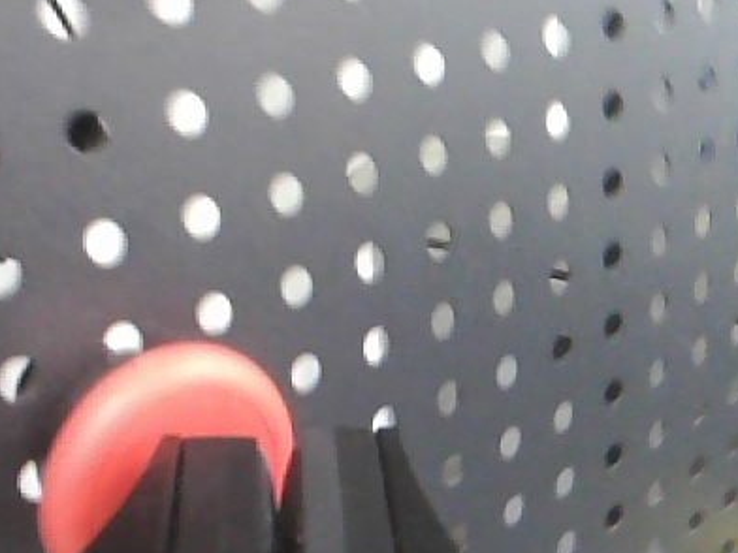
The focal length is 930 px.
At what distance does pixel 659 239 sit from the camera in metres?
0.21

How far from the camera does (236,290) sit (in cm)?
14.7

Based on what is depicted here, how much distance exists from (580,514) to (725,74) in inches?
4.07

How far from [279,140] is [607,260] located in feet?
0.29

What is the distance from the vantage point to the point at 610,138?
19.7cm

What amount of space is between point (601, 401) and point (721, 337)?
0.04 meters

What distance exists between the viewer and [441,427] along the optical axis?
18.3cm

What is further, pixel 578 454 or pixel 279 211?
pixel 578 454

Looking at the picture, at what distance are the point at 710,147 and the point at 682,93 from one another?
1.7 centimetres

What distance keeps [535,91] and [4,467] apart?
11.6 cm

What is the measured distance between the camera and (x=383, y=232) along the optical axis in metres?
0.16

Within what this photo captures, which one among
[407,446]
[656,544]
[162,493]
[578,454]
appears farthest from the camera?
[656,544]

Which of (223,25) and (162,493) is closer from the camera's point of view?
(162,493)

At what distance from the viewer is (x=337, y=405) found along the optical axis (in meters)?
0.17

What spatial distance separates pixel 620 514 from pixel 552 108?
0.326ft

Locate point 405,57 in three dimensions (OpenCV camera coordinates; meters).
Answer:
(0.006, -0.037, 0.159)

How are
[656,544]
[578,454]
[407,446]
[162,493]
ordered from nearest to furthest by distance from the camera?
[162,493]
[407,446]
[578,454]
[656,544]

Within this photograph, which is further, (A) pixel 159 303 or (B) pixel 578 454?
(B) pixel 578 454

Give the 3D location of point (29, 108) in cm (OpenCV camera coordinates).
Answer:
(-4.5, -2.3, 12.1)

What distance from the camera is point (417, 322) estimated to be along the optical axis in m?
0.17

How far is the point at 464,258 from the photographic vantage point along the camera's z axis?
0.18 meters

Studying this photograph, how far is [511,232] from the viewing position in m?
0.18

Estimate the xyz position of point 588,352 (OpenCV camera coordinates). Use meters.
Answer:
(0.046, 0.016, 0.205)
